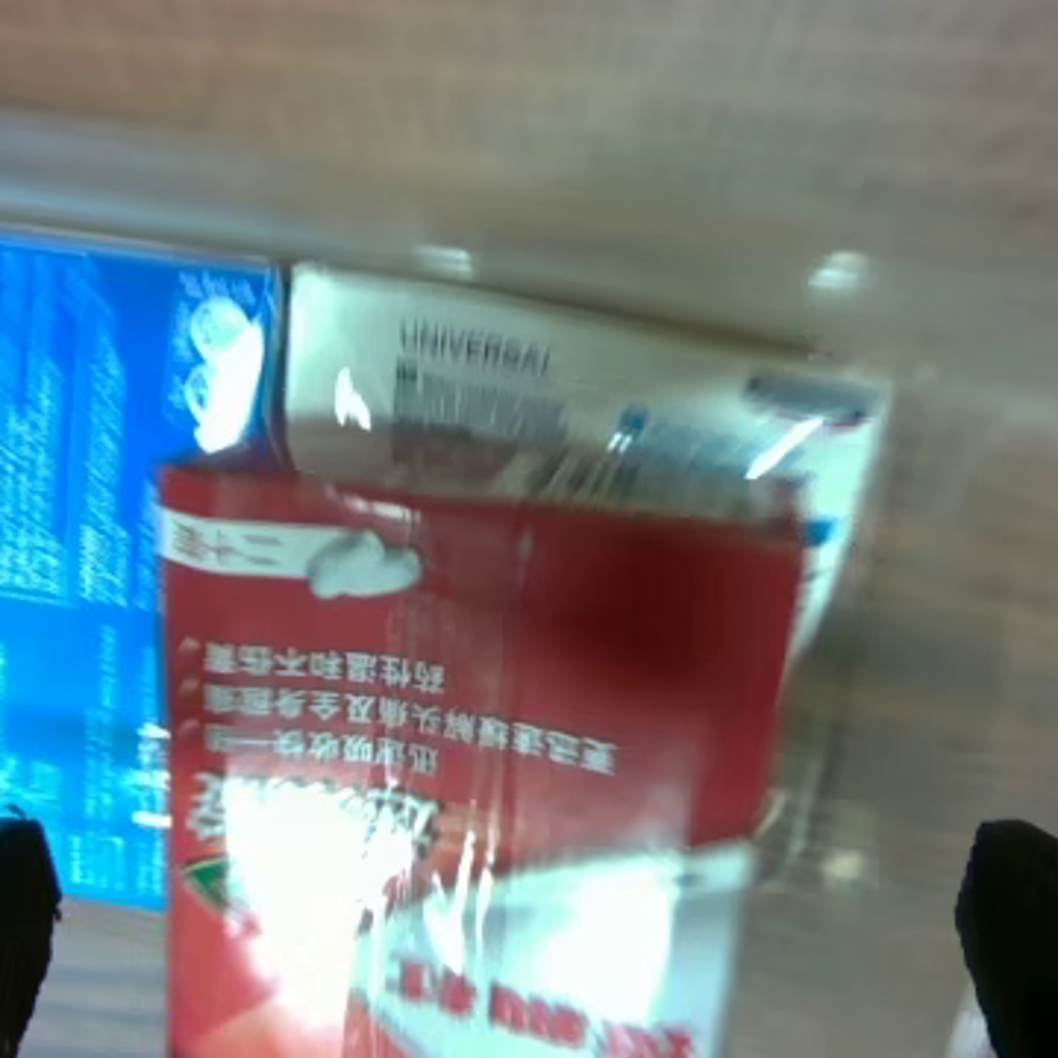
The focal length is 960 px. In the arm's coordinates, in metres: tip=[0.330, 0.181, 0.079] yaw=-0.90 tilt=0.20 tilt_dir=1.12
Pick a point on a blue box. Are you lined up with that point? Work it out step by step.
Blue box: pixel (10, 365)
Spot straight below the gripper: (537, 599)
Offset right in the image ≈ -0.078 m
Offset up in the image ≈ 0.044 m
Image right, in the arm's axes = (cos(yaw), sin(yaw)) = (cos(-0.90), sin(-0.90)) = (0.622, -0.783)
Image up, in the arm's axes = (-sin(yaw), cos(yaw)) = (0.783, 0.622)
Move = offset right * image right + offset up * image up = -0.078 * (0.622, -0.783) + 0.044 * (0.783, 0.622) = (-0.014, 0.088) m
Goal = tip + move = (0.330, 0.181) + (-0.014, 0.088) = (0.316, 0.269) m
Length of the move = sqrt((-0.014)^2 + 0.088^2) = 0.089 m
Lined up (within 0.02 m)? 0.089 >= 0.02, so no
